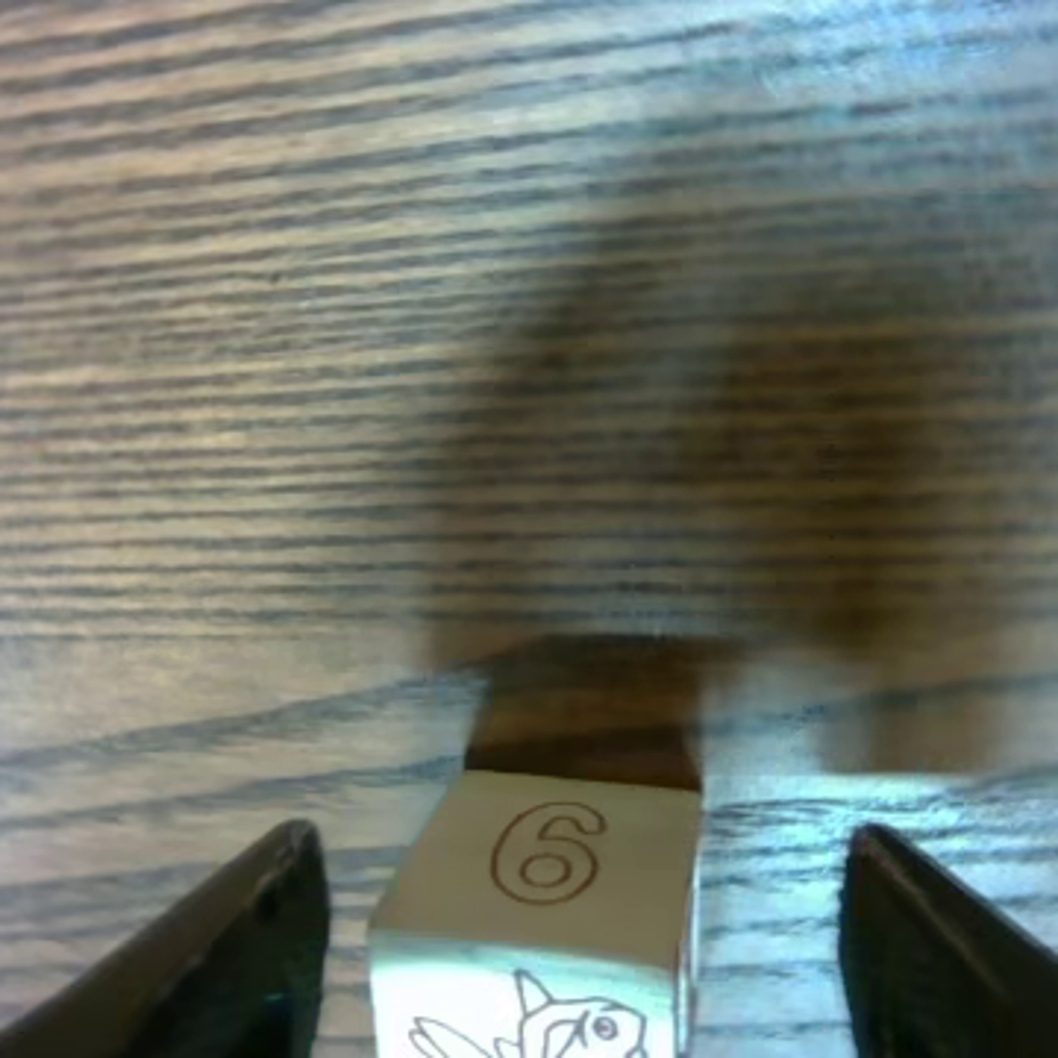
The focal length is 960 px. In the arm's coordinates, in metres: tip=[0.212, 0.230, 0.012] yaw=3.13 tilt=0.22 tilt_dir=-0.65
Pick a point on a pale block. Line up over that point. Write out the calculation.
Pale block: at (539, 909)
Spot straight below the gripper: (577, 874)
Error right in the image ~ -0.003 m
Error up in the image ~ -0.003 m
Image right, in the arm's axes = (cos(yaw), sin(yaw)) = (cos(3.13), sin(3.13)) = (-1.000, 0.012)
Image up, in the arm's axes = (-sin(yaw), cos(yaw)) = (-0.012, -1.000)
Move = error right * image right + error up * image up = -0.003 * (-1.000, 0.012) + (-0.003) * (-0.012, -1.000) = (0.003, 0.003) m
New position = tip + move = (0.212, 0.230) + (0.003, 0.003) = (0.215, 0.233) m
Distance to move = sqrt(0.003**2 + 0.003**2) = 0.004 m
Already lined up (within 0.02 m)? 0.004 < 0.02, so yes
